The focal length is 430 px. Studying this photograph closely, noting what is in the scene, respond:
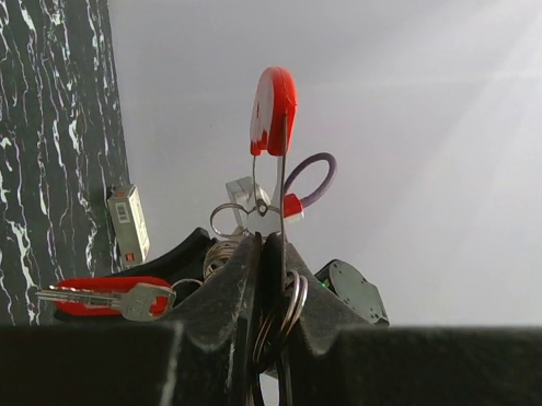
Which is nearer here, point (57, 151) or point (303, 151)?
point (57, 151)

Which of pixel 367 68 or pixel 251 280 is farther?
pixel 367 68

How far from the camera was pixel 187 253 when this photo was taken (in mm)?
344

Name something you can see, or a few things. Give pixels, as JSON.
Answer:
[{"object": "keyring", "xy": [273, 107]}]

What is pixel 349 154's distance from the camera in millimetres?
828

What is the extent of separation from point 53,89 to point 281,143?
448mm

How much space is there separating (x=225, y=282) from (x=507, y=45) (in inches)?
36.79

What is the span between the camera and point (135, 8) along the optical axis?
789 mm

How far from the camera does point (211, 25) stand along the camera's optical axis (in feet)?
2.63

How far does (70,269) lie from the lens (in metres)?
0.47

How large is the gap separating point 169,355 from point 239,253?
0.297 feet

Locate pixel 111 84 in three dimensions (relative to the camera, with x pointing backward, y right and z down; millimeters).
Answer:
(-713, -267, -198)

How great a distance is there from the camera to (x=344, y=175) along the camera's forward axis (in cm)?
83.0

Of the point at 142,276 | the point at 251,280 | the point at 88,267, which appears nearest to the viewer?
the point at 251,280

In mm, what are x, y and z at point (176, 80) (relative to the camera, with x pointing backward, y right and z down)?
(-803, -177, -231)

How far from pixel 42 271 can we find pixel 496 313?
829 millimetres

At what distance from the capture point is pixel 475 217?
84.6 cm

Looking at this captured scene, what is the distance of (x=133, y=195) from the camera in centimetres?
64.6
